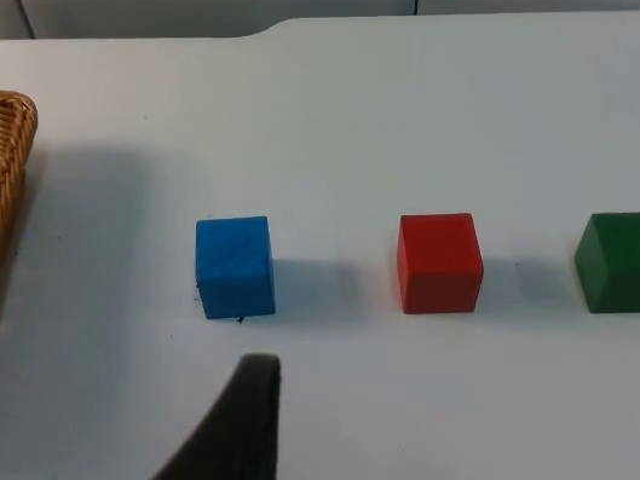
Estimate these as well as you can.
> Can you tell whether the blue cube at (235, 287) is broader than 100 millimeters? Write 1 for yes and 0 for no.
0
> What's the span of the blue cube at (235, 287) along its longest direction?
Measured end to end, the blue cube at (235, 287) is approximately 65 millimeters.
> What is the true 3D distance from the red cube at (439, 256) to the blue cube at (235, 287)?
The segment joining the red cube at (439, 256) and the blue cube at (235, 287) has a length of 129 millimeters.
> Please report the distance between the lens and the blue cube at (235, 287).
The camera sees the blue cube at (235, 287) at a depth of 461 millimeters.
